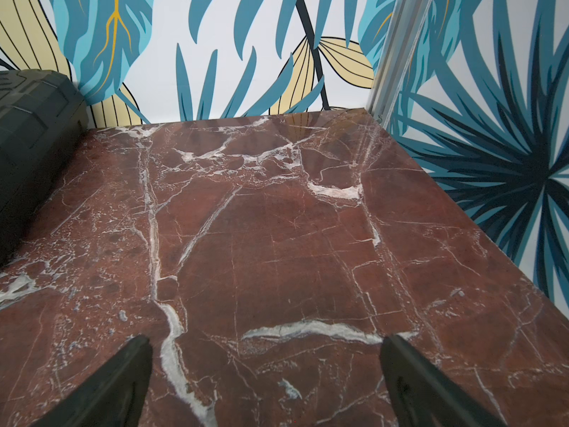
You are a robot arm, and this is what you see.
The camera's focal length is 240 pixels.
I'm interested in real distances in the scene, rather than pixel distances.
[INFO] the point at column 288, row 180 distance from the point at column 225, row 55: 226 mm
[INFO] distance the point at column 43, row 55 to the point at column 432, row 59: 553 mm
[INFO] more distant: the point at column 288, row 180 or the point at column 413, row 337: The point at column 288, row 180
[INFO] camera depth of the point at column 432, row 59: 361 mm
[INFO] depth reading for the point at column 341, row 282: 213 mm
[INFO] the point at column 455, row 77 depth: 331 mm
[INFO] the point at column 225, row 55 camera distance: 366 mm
